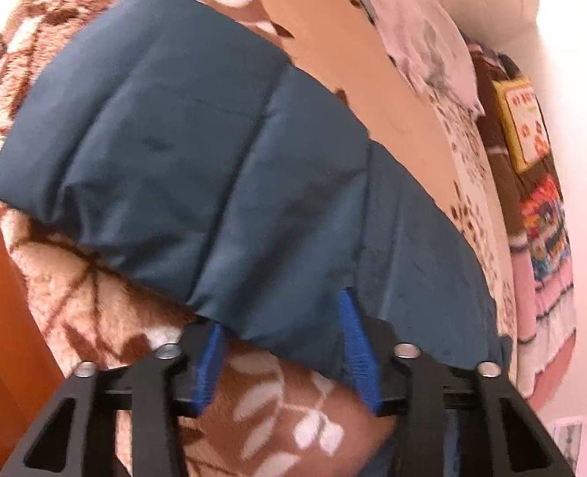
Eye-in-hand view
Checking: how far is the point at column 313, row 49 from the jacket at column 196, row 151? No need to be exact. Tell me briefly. My estimate is 148mm.
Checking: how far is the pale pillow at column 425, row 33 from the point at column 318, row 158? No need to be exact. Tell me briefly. My estimate is 371mm.
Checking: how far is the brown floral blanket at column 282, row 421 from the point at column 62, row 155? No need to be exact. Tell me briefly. My estimate is 140mm.
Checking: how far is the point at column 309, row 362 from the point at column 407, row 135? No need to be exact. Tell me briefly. My estimate is 242mm.
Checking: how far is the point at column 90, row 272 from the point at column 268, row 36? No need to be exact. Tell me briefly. My estimate is 163mm.
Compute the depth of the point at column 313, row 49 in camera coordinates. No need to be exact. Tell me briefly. About 178mm.
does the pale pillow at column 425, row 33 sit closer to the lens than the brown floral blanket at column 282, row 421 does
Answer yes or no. no
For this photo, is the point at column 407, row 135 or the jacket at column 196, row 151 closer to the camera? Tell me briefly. the jacket at column 196, row 151
